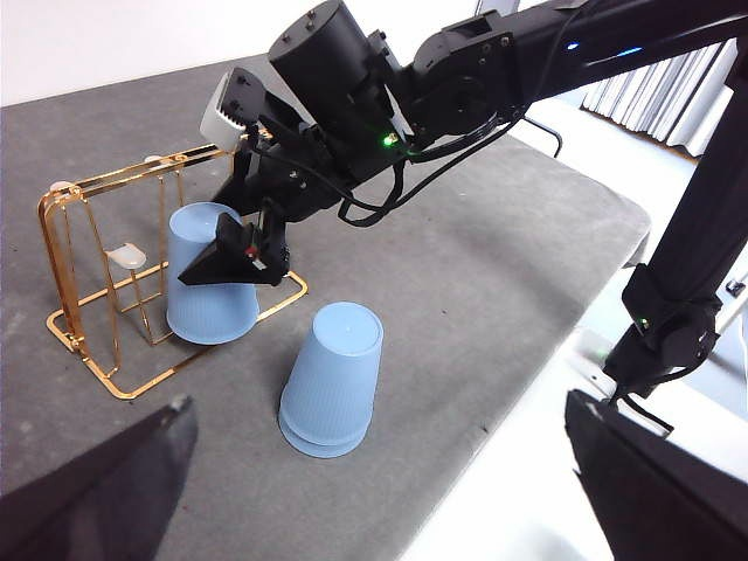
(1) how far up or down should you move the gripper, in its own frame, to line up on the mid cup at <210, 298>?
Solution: Down by 104 millimetres.
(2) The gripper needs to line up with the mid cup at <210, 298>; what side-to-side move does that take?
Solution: Left by 150 millimetres.
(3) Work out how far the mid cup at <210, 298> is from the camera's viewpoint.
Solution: Around 460 millimetres.
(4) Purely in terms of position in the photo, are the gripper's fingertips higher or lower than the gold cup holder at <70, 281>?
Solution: Lower.
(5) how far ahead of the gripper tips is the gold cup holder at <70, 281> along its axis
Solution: Around 301 millimetres.
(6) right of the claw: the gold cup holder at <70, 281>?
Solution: Nope.
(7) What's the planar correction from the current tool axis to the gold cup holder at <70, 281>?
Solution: Left by 255 millimetres and down by 81 millimetres.
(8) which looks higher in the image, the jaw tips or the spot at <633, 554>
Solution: The jaw tips.
